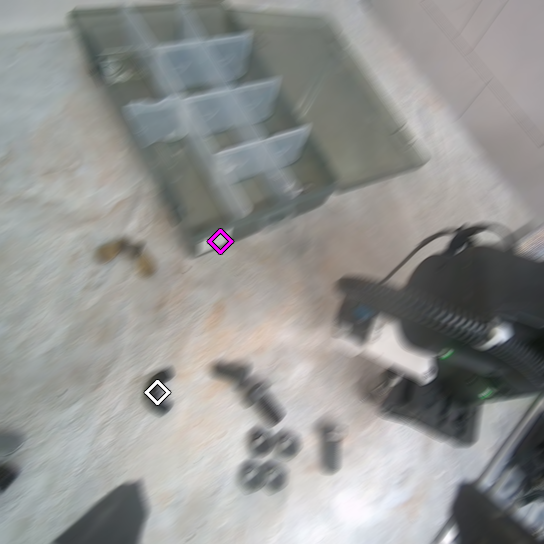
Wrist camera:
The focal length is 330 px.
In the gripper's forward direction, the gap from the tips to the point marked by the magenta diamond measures 29.2 cm.
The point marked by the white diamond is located 24.5 cm from the end effector's fingertips.
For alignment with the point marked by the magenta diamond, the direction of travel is left.
